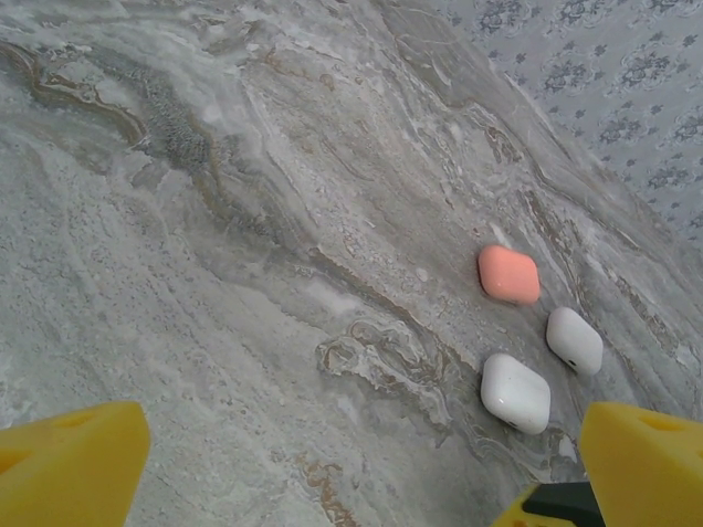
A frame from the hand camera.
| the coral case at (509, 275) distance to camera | 34.1cm |
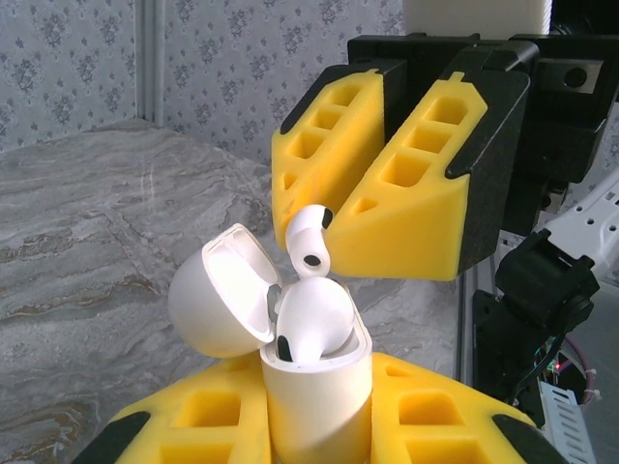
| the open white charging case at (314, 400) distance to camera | 6.2cm |
